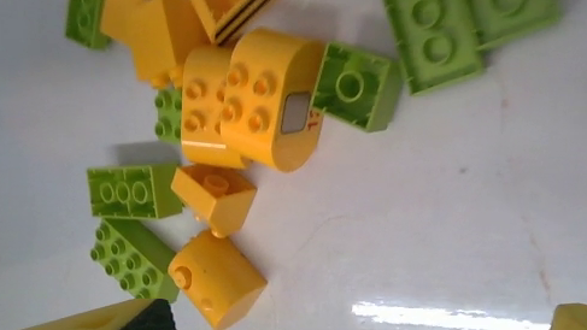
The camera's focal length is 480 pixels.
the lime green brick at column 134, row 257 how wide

35mm.

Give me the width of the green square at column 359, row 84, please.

36mm.

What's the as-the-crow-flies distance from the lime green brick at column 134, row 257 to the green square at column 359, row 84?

182mm.

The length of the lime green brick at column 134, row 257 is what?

66mm.

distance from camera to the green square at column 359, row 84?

210mm.

